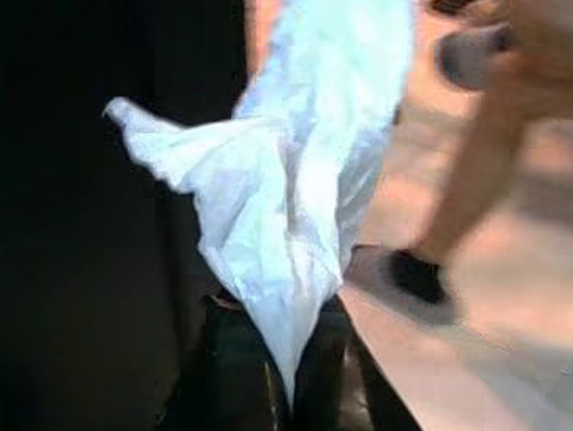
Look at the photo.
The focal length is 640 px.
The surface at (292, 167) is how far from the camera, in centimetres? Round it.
10 cm
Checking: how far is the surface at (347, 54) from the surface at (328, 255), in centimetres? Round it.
5 cm
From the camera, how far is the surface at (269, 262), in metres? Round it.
0.08 m
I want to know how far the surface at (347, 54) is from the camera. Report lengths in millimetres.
120 mm
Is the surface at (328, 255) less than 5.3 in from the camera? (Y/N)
Y
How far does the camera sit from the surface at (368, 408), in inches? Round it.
3 in
